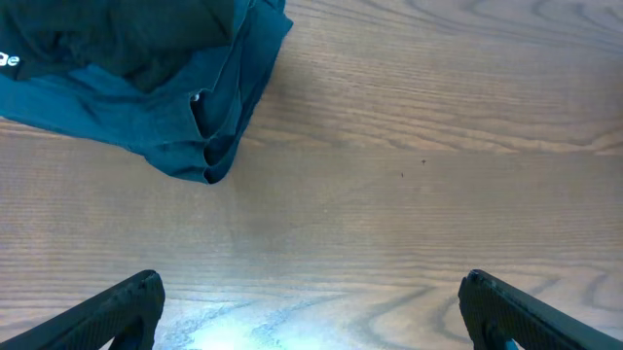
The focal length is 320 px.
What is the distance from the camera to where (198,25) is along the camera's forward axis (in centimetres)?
30.8

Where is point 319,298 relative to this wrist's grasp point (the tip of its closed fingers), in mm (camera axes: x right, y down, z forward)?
(8, 110, 271)

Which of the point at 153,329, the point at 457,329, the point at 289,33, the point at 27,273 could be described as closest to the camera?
the point at 153,329

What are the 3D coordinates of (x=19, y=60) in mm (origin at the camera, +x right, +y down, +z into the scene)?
(-252, -99, 269)

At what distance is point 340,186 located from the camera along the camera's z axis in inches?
15.82

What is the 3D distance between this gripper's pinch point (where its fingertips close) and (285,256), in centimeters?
28.3

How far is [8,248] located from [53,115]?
0.495ft

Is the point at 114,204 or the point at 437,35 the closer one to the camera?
the point at 114,204

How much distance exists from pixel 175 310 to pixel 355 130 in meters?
0.30

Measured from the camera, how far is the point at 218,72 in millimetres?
333

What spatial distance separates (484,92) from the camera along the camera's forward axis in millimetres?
480

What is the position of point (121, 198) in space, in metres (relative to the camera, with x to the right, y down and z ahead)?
(-0.214, 0.026, 0.349)

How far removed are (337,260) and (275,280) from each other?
0.08m

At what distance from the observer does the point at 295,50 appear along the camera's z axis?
43.4 centimetres

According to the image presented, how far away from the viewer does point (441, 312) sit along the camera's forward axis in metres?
0.39

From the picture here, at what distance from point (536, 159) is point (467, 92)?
0.14 meters

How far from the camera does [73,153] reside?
0.35 m

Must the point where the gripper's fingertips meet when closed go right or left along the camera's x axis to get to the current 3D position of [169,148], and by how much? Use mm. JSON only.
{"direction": "left", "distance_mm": 142}

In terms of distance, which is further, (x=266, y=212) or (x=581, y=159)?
(x=581, y=159)

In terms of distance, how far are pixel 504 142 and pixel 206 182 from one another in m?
0.42

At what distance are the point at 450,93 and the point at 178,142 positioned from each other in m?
0.38

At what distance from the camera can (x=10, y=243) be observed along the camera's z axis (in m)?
0.32

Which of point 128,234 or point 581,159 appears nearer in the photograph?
point 128,234

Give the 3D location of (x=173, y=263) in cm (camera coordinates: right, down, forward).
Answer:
(-15.3, 9.7, 34.5)

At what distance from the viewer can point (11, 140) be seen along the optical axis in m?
0.34

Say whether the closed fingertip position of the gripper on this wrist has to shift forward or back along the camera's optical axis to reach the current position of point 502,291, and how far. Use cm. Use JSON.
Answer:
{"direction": "back", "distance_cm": 1.7}

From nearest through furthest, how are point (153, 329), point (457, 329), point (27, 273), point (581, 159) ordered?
point (153, 329) < point (27, 273) < point (457, 329) < point (581, 159)
